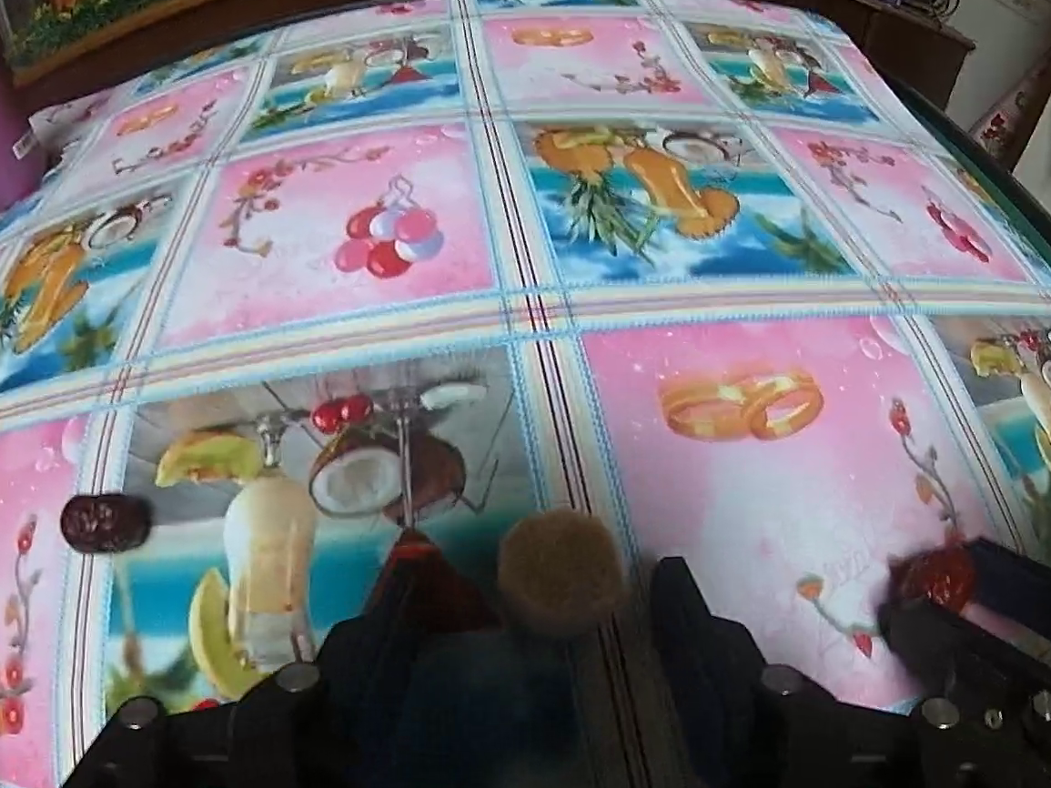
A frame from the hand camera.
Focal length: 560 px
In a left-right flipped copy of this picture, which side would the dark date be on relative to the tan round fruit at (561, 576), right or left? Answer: right
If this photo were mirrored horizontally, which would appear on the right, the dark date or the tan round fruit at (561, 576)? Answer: the dark date
